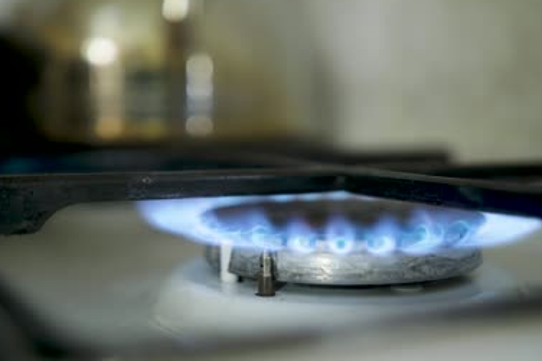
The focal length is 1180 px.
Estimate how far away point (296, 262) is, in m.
0.304
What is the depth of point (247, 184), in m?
0.345
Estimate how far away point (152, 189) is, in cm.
32.9
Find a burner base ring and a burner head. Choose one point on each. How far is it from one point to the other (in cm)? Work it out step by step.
Burner base ring: pixel (352, 266), depth ≈ 30.2 cm
Burner head: pixel (349, 241), depth ≈ 31.1 cm
Difference in the image plane ≈ 0.6 cm
Depth difference = 31.1 − 30.2 = 0.9 cm
Distance = √(difference in the image plane² + depth difference²) = √(0.6² + 0.9²) = 1.1 cm
